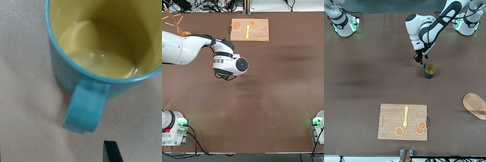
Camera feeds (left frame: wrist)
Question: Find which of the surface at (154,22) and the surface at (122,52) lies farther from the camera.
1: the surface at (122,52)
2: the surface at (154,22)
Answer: 1

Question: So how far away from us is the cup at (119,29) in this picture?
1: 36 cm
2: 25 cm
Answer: 2

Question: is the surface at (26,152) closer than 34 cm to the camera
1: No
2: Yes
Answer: 2

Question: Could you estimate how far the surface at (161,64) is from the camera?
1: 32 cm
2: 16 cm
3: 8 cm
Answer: 2

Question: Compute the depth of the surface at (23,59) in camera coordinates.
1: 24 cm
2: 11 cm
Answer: 1

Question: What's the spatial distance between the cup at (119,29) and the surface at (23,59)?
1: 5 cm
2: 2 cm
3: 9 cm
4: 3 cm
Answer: 3

